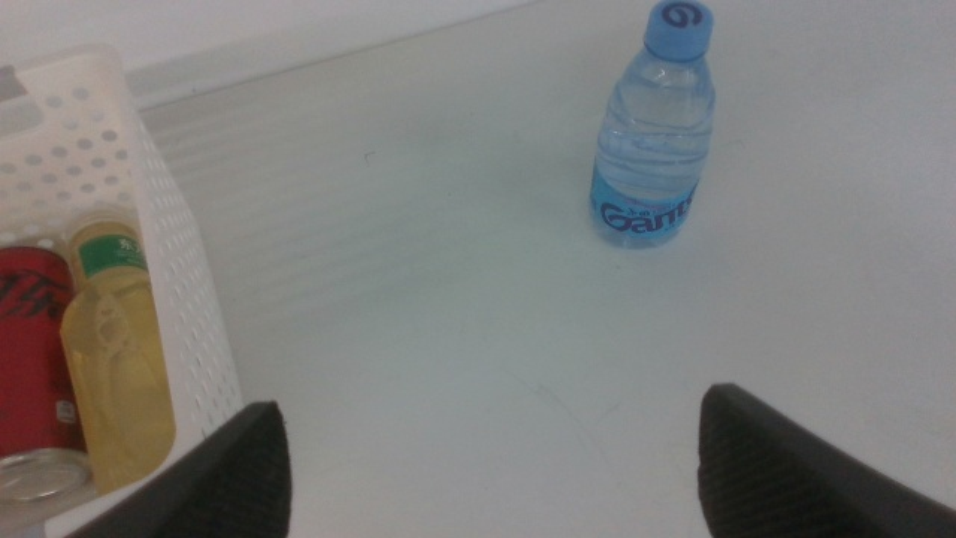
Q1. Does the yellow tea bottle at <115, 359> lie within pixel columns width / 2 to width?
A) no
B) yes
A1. A

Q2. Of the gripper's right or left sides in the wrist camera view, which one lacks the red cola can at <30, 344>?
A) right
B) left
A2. A

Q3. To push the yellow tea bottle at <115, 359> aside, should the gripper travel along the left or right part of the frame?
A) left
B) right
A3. A

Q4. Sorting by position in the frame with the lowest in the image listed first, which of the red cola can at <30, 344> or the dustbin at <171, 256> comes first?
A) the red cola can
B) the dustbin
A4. A

